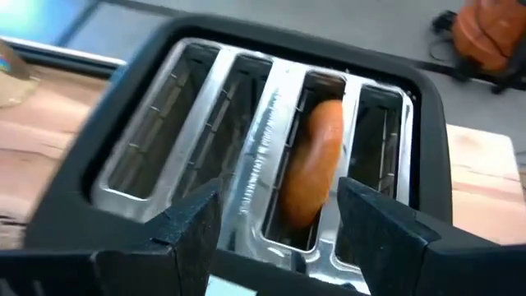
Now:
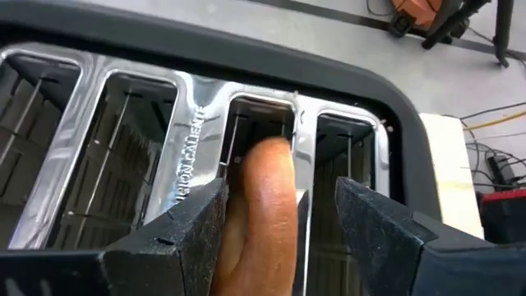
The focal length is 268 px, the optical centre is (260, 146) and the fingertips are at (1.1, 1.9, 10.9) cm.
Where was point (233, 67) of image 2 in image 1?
[309, 52]
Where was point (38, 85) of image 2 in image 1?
[189, 64]
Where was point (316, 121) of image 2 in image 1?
[360, 91]
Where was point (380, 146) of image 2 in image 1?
[405, 109]
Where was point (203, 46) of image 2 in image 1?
[292, 41]
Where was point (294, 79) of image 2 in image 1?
[347, 60]
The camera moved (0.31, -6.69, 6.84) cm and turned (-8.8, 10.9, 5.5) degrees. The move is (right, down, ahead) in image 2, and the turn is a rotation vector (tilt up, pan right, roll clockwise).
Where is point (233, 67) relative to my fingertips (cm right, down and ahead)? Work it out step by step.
Same point in image 1: (309, 52)
Lens distortion: small
With the camera's turn undone = (309, 52) rotated by (8.8, -10.9, -5.5) degrees = (247, 2)
Shift in y = 2 - 67 = -65 px
Pixels from centre = 2 - 146 = -144 px
Depth = (focal length · move down - pixels from centre · move ahead) / shift = (268 · (-6.69) - (-144) · 6.84) / (-65) = (-1792.92 - (-984.96)) / (-65) = -807.96 / (-65) = 12.4 cm
Right of the camera = (x - centre x) · depth / focal length = (233 - 260) · 12.4 / 268 = -1.2 cm
Down from the camera = (y - centre y) · depth / focal length = (67 - 146) · 12.4 / 268 = -3.7 cm
From the fingertips = (right, down, depth) - fingertips = (-1.2, -3.7, 12.4) - (1.1, 1.9, 10.9) = (-2.3, -5.6, 1.5) cm
Would closing now pinch that exact spot? no
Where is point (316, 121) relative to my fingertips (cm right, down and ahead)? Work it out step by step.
Same point in image 1: (360, 91)
Lens distortion: small
With the camera's turn undone = (360, 91) rotated by (8.8, -10.9, -5.5) degrees = (301, 43)
Shift in y = 43 - 121 = -78 px
Pixels from centre = 43 - 146 = -103 px
Depth = (focal length · move down - pixels from centre · move ahead) / shift = (268 · (-6.69) - (-103) · 6.84) / (-78) = (-1792.92 - (-704.52)) / (-78) = -1088.4 / (-78) = 14.0 cm
Right of the camera = (x - centre x) · depth / focal length = (316 - 260) · 14.0 / 268 = 2.9 cm
Down from the camera = (y - centre y) · depth / focal length = (121 - 146) · 14.0 / 268 = -1.3 cm
From the fingertips = (right, down, depth) - fingertips = (2.9, -1.3, 14.0) - (1.1, 1.9, 10.9) = (1.8, -3.2, 3.1) cm
Would closing now pinch that exact spot? no
